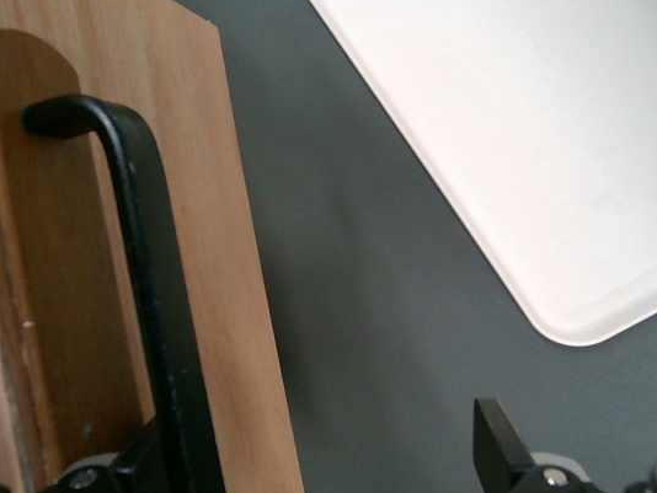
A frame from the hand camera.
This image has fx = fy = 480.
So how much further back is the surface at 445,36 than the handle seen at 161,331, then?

0.229 meters

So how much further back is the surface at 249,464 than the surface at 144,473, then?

0.081 meters

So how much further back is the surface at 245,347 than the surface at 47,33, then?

0.063 meters

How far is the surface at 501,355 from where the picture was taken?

0.347 meters

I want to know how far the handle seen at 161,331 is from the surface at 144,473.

0.033 meters

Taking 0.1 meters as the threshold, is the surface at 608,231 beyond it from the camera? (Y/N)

Y

